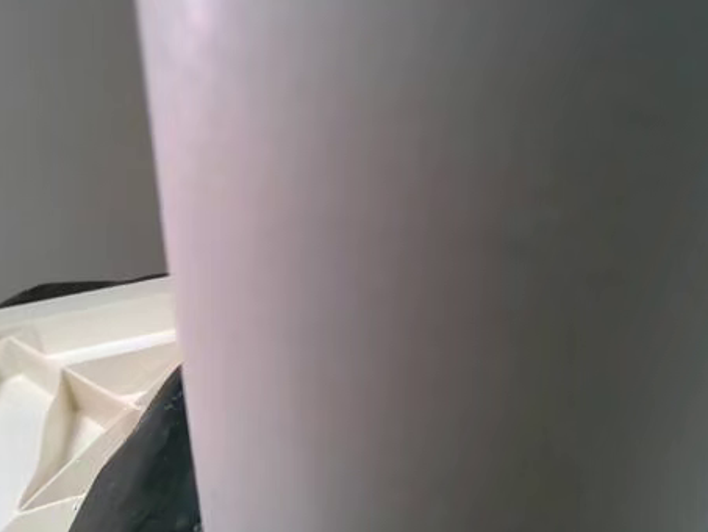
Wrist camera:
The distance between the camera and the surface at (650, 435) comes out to 55mm.
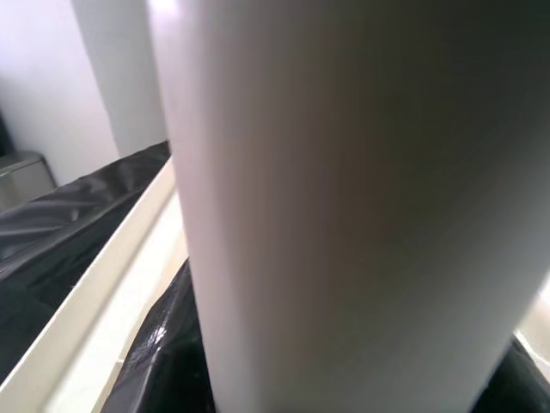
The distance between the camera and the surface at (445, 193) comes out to 47mm.
